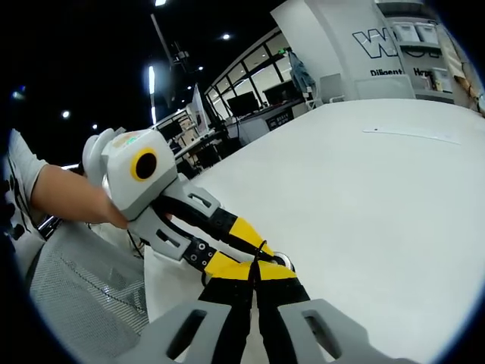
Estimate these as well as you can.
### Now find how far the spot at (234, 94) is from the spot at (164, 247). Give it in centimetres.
Close to 531.3 cm.

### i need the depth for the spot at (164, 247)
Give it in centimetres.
The spot at (164, 247) sits about 11.4 cm away.

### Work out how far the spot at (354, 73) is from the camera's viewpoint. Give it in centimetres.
Depth: 135.7 cm.

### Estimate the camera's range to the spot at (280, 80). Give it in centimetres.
The depth is 314.2 cm.

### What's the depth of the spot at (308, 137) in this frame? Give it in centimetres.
Looks like 43.8 cm.

